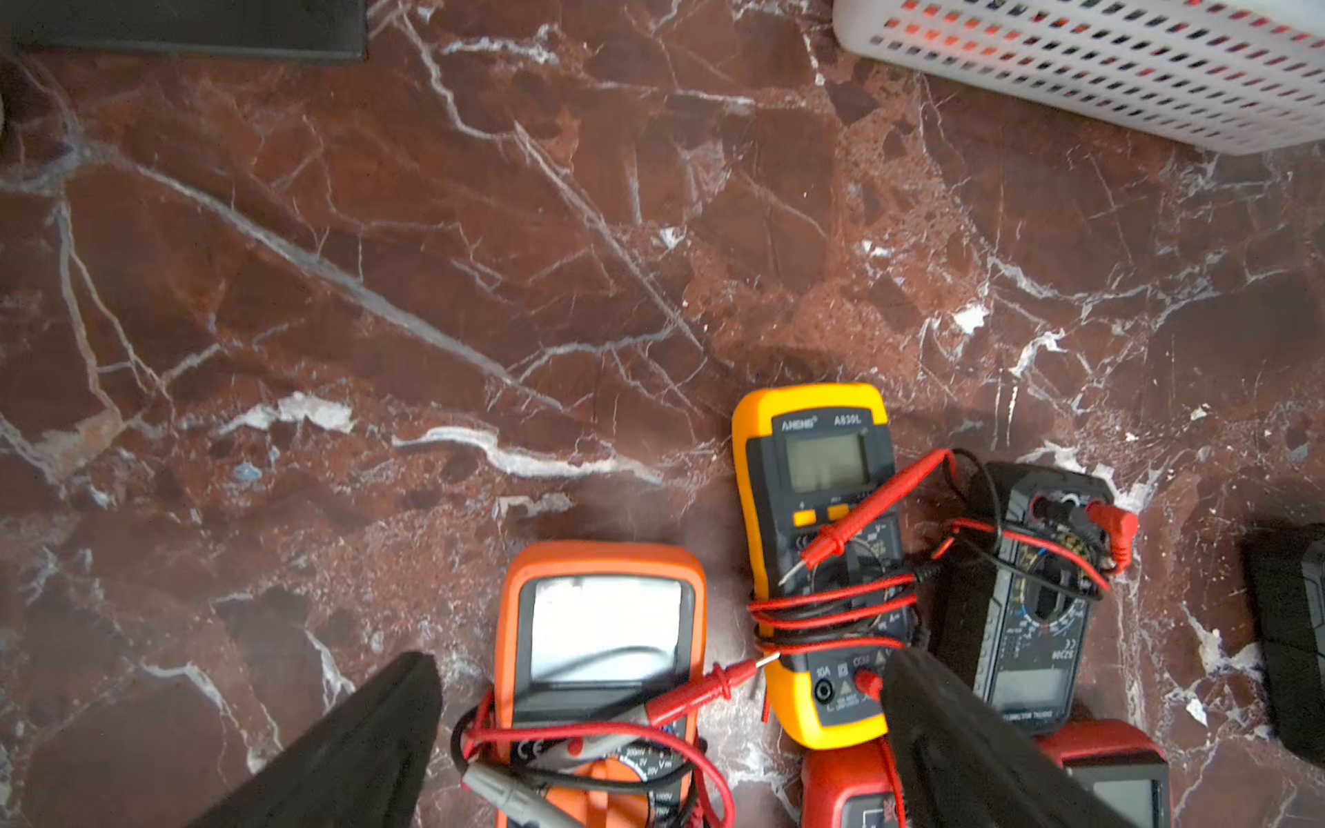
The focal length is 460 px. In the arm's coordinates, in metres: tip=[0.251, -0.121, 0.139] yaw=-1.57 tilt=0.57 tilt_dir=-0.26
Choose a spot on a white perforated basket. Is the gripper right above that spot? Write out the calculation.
White perforated basket: at (1203, 73)
Spot straight below the gripper: (623, 570)
Error right in the picture: about 0.272 m
Error up in the picture: about 0.207 m
Picture right, in the arm's axes = (cos(yaw), sin(yaw)) = (cos(-1.57), sin(-1.57)) = (0.001, -1.000)
Picture up, in the arm's axes = (-sin(yaw), cos(yaw)) = (1.000, 0.001)
Move = error right * picture right + error up * picture up = 0.272 * (0.001, -1.000) + 0.207 * (1.000, 0.001) = (0.207, -0.272) m
Target = tip + move = (0.251, -0.121) + (0.207, -0.272) = (0.458, -0.393) m
Distance to move = sqrt(0.207^2 + (-0.272)^2) = 0.342 m
Lined up (within 0.02 m)? 0.342 >= 0.02, so no
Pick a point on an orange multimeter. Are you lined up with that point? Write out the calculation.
Orange multimeter: at (604, 608)
Spot straight below the gripper: (623, 570)
Error right in the picture: about -0.007 m
Error up in the picture: about -0.013 m
Picture right, in the arm's axes = (cos(yaw), sin(yaw)) = (cos(-1.57), sin(-1.57)) = (0.001, -1.000)
Picture up, in the arm's axes = (-sin(yaw), cos(yaw)) = (1.000, 0.001)
Move = error right * picture right + error up * picture up = -0.007 * (0.001, -1.000) + (-0.013) * (1.000, 0.001) = (-0.013, 0.007) m
Target = tip + move = (0.251, -0.121) + (-0.013, 0.007) = (0.238, -0.114) m
Distance to move = sqrt((-0.013)^2 + 0.007^2) = 0.015 m
Lined up (within 0.02 m)? 0.015 < 0.02, so yes
